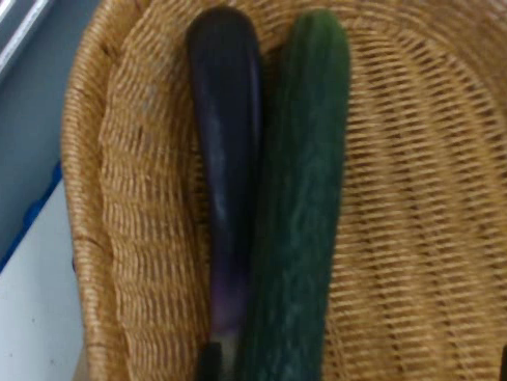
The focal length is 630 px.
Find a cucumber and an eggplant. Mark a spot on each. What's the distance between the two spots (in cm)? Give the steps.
Cucumber: at (299, 227), depth ≈ 26.5 cm
Eggplant: at (226, 177), depth ≈ 30.2 cm
Gap in the image plane ≈ 4.1 cm
Depth gap = 30.2 - 26.5 = 3.7 cm
Distance = √(gap in the image plane² + depth gap²) = √(4.1² + 3.7²) = 5.5 cm
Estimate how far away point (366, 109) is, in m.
0.339
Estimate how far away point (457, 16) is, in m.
0.338
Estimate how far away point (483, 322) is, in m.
0.308
